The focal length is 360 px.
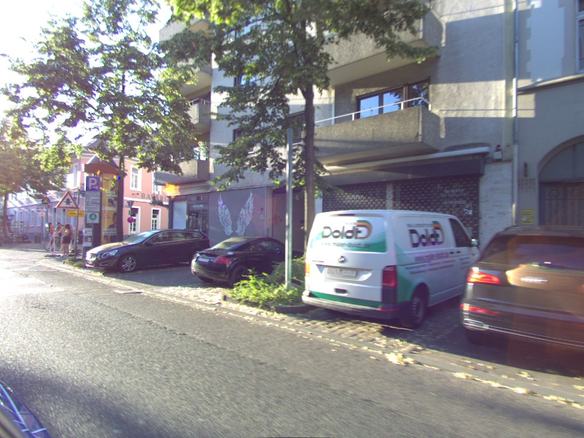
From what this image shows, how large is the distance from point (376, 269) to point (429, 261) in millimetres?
1226

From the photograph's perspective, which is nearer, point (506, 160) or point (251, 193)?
point (506, 160)

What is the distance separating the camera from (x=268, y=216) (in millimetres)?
17024

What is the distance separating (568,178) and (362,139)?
5704mm

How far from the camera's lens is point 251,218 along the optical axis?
57.7 ft

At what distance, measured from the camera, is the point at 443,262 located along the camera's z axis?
6.42 meters

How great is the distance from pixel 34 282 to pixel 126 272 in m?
2.62

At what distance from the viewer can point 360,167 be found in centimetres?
1334

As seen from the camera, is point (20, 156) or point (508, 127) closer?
point (508, 127)

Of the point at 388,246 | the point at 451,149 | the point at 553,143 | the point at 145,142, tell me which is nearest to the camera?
the point at 388,246

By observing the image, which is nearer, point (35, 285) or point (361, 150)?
point (35, 285)

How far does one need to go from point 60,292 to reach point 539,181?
12664 millimetres

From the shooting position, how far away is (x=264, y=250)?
1027 cm

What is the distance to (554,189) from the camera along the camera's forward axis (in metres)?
9.76

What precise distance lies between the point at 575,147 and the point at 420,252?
268 inches

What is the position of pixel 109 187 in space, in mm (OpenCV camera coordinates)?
(-8702, -1481, 17545)

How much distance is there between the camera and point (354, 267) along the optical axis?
5.69 m

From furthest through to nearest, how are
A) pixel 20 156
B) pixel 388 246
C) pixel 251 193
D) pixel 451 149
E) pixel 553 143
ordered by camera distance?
1. pixel 20 156
2. pixel 251 193
3. pixel 451 149
4. pixel 553 143
5. pixel 388 246

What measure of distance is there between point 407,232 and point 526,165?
651 centimetres

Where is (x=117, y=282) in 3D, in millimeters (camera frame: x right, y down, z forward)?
(-5110, 1805, 10768)

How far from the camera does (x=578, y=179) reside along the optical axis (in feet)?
30.6

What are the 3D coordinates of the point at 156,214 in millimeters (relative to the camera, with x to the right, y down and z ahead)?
(-14632, -526, 39789)

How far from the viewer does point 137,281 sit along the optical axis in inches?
434
